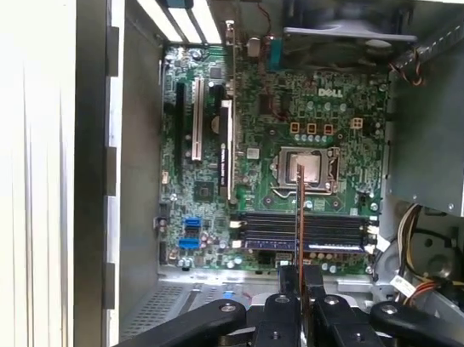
Turned upside down by a half turn, would the image show the processor socket in its right half? no
With x increasing rightward, is the step dx from the image centre to the processor socket positive? yes
